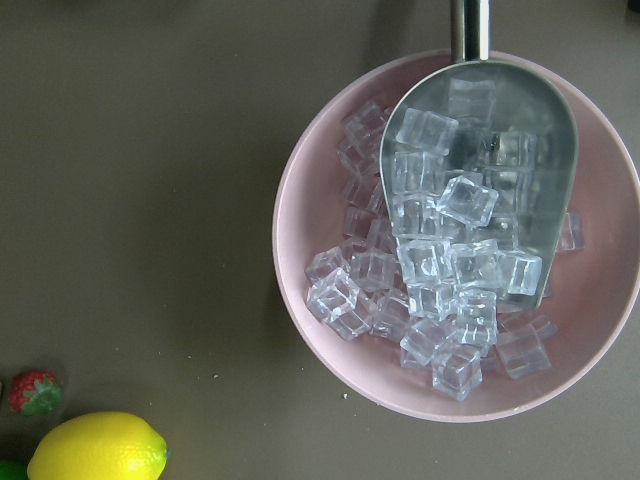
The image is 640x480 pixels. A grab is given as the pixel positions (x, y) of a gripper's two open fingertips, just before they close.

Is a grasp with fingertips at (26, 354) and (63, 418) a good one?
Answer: Yes

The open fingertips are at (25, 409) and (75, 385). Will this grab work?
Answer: Yes

